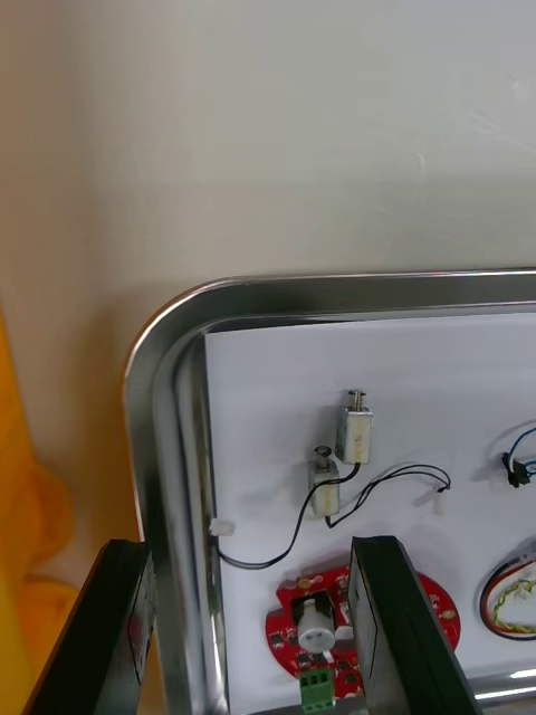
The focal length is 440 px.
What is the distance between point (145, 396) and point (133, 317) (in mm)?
35

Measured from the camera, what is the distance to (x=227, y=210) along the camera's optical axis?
0.492 ft

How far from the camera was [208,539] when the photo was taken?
0.187 metres

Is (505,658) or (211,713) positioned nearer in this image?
(211,713)

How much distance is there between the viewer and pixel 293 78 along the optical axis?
139mm

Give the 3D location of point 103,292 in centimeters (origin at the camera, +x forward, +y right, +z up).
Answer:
(15.4, -5.4, 1.9)

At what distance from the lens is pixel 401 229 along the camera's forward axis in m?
0.158

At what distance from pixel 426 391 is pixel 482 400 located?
0.027 m

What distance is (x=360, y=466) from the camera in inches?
7.25

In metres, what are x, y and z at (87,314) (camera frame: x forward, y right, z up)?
(0.156, -0.060, 0.012)

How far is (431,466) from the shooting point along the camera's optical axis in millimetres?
188

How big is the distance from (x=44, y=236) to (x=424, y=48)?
139mm

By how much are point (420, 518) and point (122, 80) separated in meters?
0.209

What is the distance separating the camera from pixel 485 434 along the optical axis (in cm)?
18.8

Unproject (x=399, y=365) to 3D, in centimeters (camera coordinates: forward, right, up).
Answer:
(17.2, 5.6, -0.7)

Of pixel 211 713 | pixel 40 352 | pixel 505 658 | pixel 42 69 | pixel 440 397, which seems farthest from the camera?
pixel 505 658

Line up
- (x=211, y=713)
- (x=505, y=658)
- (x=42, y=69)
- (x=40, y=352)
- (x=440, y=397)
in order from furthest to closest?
(x=505, y=658)
(x=211, y=713)
(x=440, y=397)
(x=40, y=352)
(x=42, y=69)

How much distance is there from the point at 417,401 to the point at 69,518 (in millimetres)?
151

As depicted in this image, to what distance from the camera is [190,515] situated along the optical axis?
17.3 cm

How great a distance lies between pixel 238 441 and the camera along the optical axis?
17.5 cm

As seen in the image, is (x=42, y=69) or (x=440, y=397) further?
(x=440, y=397)

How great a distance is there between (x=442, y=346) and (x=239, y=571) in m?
0.132

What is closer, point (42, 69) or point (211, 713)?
point (42, 69)
